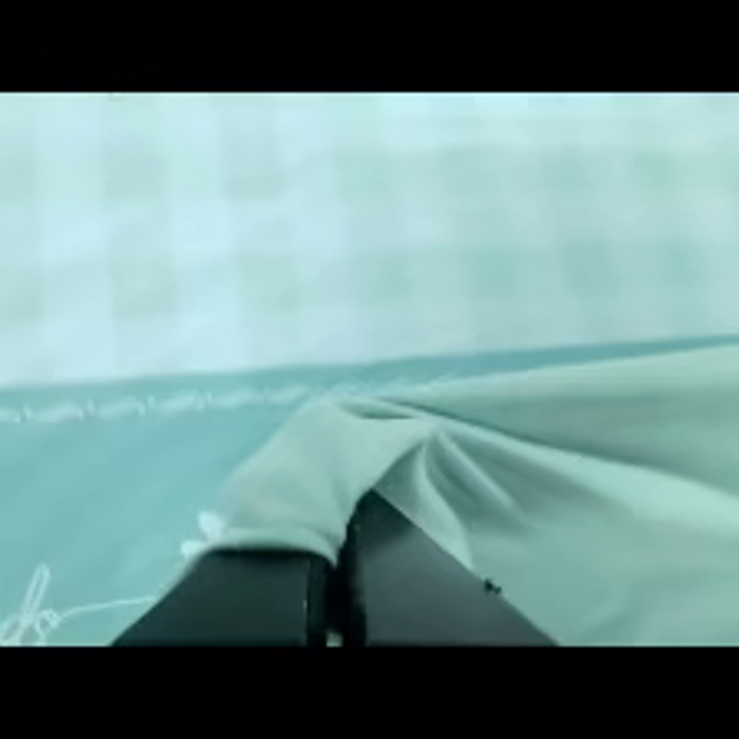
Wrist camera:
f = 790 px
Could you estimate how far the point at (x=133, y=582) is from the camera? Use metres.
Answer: 0.439 metres.
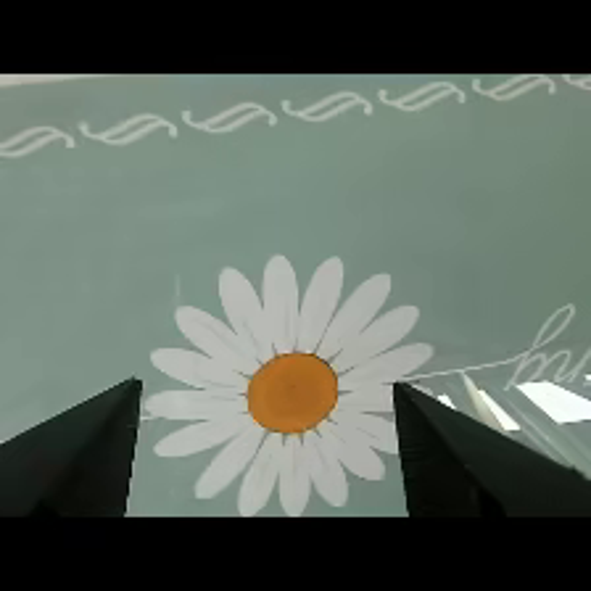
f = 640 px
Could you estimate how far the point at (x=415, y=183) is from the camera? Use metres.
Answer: 0.242 metres.
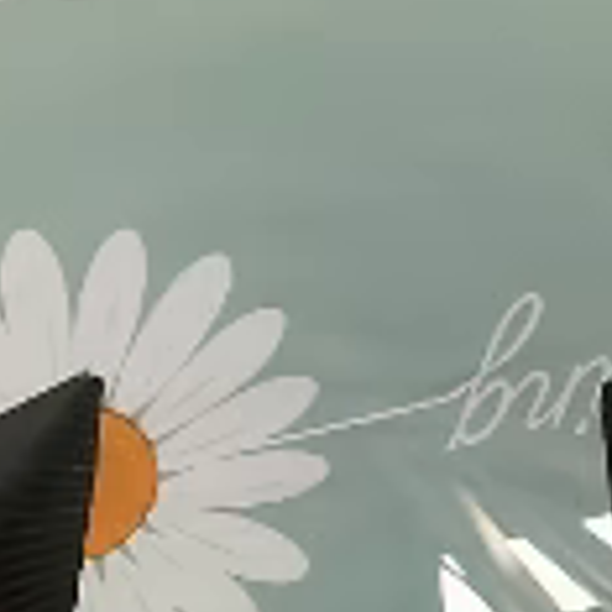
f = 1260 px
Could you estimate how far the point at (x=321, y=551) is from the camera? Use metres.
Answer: 0.319 metres.
